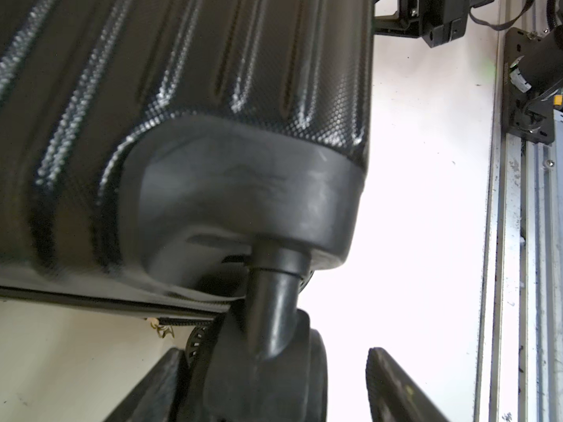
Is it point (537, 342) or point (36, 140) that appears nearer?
point (36, 140)

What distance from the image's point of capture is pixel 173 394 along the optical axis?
7.9 centimetres

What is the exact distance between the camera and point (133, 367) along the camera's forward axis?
23.3 centimetres

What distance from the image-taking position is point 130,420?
0.203 ft

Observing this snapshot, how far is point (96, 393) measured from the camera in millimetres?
224

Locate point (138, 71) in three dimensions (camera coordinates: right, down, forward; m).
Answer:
(-0.036, -0.033, 0.066)

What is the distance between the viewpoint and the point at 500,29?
0.434 metres

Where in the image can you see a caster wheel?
[269,385]

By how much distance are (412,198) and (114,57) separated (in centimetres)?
32.5

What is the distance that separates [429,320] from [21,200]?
32.7cm

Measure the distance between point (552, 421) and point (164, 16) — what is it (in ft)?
1.412

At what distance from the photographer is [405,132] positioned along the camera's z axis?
350 millimetres

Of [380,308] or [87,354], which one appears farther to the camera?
[380,308]

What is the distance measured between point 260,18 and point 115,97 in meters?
0.042

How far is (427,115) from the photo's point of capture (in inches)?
14.33

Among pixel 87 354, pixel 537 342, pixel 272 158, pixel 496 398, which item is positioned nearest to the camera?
pixel 272 158

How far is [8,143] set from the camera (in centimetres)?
6.1

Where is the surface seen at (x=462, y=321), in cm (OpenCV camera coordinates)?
(19.2, 11.0, 28.6)
